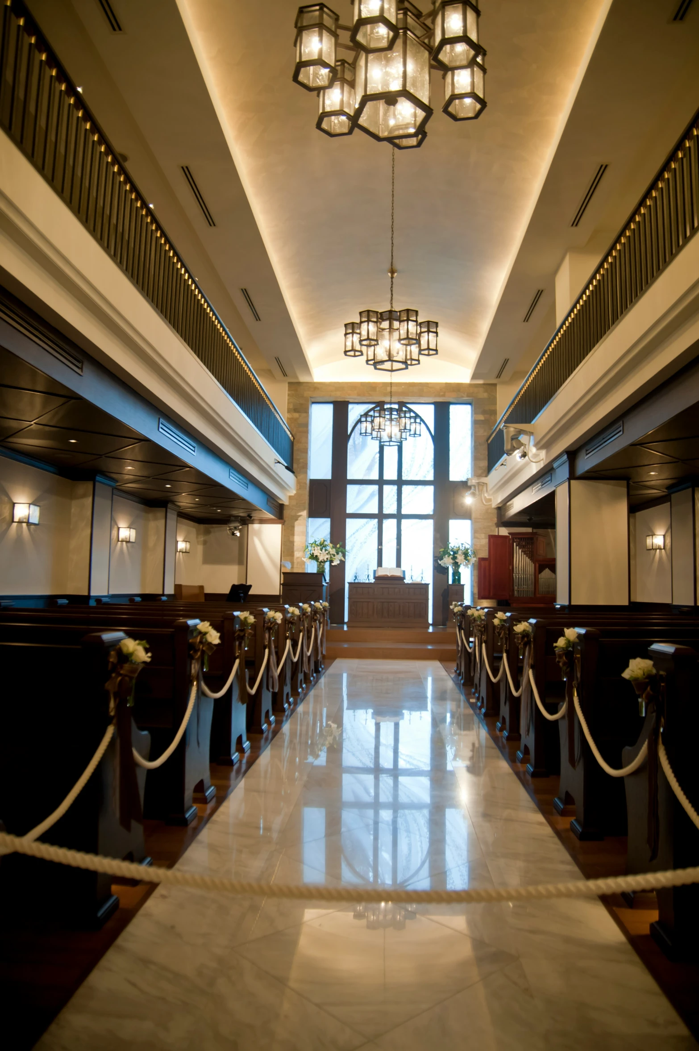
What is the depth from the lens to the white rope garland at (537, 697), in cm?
355.9
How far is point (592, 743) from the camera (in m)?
2.475
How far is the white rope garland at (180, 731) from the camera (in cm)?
260.5
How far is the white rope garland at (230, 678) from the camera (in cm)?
380.6
